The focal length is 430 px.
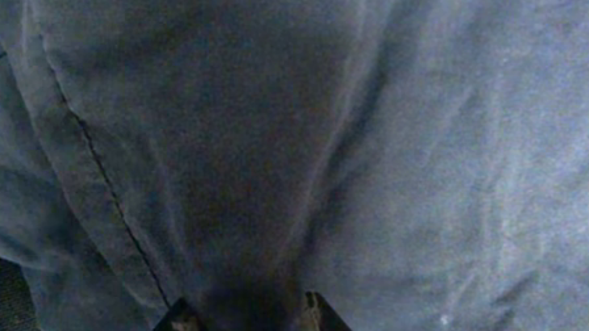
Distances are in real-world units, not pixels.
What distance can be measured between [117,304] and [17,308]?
0.092ft

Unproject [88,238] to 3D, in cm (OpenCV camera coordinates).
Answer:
(-4.6, 1.6, 9.1)

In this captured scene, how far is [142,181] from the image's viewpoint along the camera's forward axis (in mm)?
87

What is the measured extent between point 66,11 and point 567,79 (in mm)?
119

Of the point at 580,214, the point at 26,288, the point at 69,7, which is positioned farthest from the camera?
the point at 580,214

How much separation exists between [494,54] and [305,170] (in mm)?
56

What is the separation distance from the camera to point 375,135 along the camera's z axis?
99 millimetres

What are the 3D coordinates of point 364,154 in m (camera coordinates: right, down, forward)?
(0.016, -0.002, 0.099)

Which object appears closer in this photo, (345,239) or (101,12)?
(101,12)

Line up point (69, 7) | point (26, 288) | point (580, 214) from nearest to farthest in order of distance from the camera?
point (69, 7), point (26, 288), point (580, 214)

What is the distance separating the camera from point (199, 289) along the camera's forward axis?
0.297 ft

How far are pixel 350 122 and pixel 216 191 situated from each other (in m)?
0.033

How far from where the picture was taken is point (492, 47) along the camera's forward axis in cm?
11.0

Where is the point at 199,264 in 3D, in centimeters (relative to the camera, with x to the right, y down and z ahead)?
(-2.1, 2.1, 9.0)

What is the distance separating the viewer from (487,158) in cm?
11.1

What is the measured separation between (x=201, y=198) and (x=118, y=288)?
30mm

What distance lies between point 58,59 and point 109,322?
59mm

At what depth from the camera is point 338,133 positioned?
9.6cm

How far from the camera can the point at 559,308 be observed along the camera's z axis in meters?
0.120

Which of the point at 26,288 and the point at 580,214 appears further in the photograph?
the point at 580,214

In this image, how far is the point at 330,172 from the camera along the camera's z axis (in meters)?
0.097

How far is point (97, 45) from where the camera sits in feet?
0.261

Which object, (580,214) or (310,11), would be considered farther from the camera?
(580,214)
